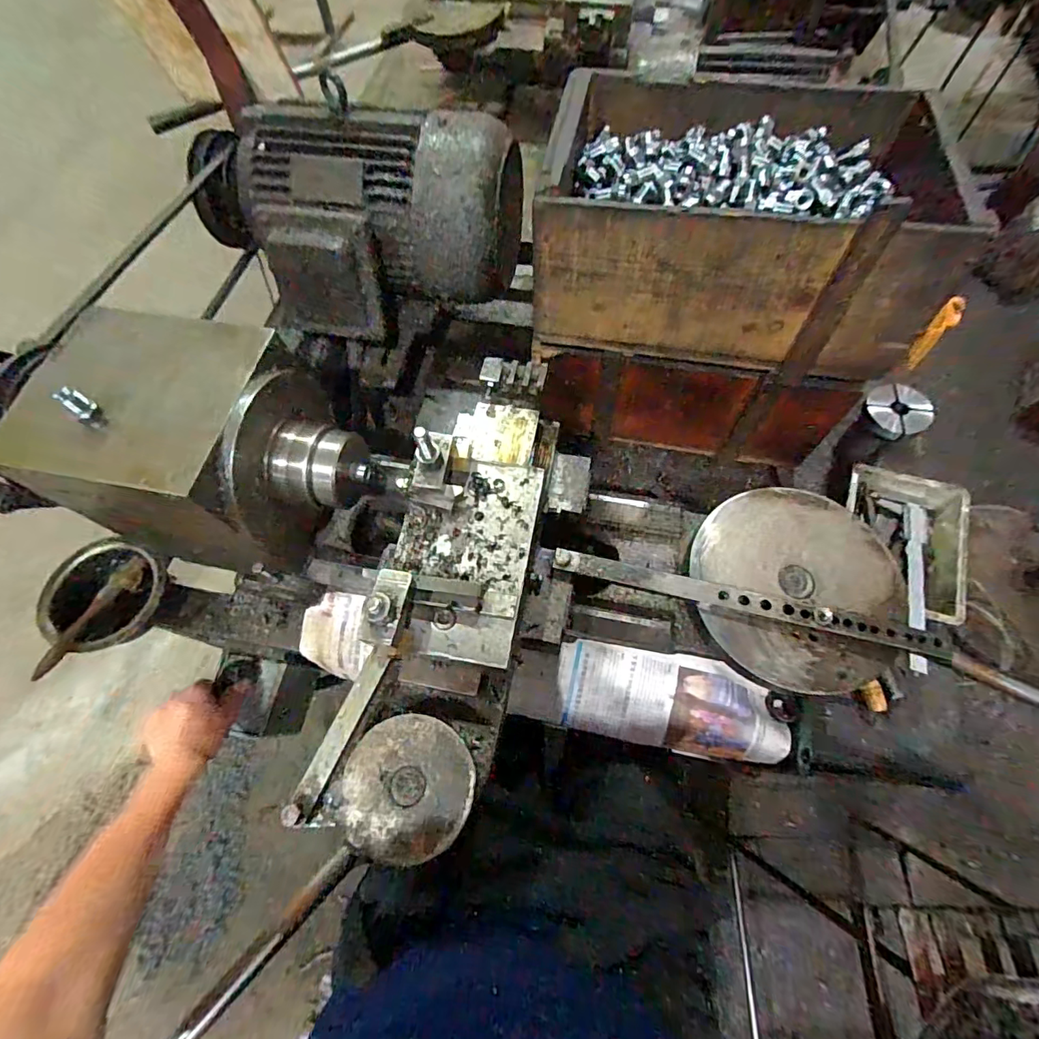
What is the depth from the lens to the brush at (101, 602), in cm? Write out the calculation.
Edges: (31, 677), (147, 565)
True size across the line of sight: about 18.3 cm
Size in the image = sqrt((147 - 31)^2 + (677 - 565)^2) = 161 px
Focal length: about 500 px
Distance from the camera = focal length * true size / size in the image = 500 * 18.3 / 161 = 56.8 cm
